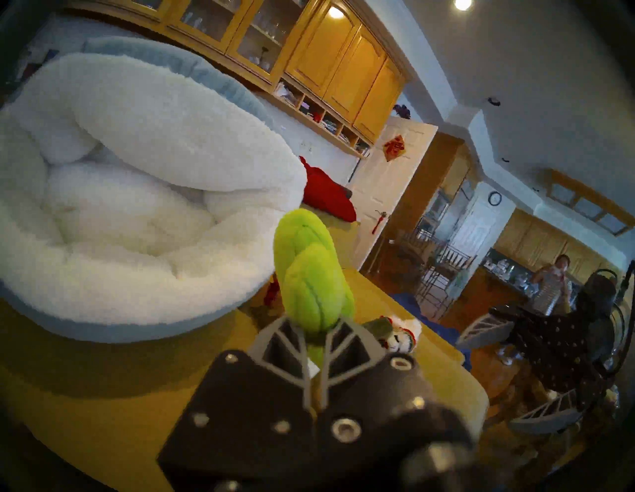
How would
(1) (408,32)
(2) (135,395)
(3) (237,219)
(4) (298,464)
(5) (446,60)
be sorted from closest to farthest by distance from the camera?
1. (4) (298,464)
2. (2) (135,395)
3. (3) (237,219)
4. (1) (408,32)
5. (5) (446,60)

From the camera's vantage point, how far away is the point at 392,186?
8.976ft

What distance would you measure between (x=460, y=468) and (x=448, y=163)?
13.384 ft

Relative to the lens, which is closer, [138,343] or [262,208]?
[138,343]

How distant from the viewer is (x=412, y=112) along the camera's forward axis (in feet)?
10.293

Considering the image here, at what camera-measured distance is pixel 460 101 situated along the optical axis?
2817 mm

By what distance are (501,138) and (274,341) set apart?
425.8cm

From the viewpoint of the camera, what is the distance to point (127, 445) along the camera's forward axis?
0.166m

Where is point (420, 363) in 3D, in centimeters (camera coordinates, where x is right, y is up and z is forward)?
(26.0, -29.3, 57.3)

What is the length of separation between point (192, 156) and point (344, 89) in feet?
7.174

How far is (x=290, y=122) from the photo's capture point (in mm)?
2210

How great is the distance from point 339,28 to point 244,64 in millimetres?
872

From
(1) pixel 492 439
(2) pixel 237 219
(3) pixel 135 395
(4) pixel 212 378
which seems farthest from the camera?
(1) pixel 492 439

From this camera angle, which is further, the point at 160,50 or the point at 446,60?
the point at 446,60

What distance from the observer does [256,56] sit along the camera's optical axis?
1.521m

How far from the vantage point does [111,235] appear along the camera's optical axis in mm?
313

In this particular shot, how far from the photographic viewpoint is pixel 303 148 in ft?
8.021

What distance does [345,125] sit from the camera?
2252mm

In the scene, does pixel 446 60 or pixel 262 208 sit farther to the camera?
pixel 446 60

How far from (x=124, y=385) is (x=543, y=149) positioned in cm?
415.5

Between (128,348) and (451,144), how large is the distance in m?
4.167

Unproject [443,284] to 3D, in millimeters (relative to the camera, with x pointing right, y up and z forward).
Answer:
(1808, -544, 3338)

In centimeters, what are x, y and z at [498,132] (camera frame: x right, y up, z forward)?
(250.7, 158.3, 292.4)
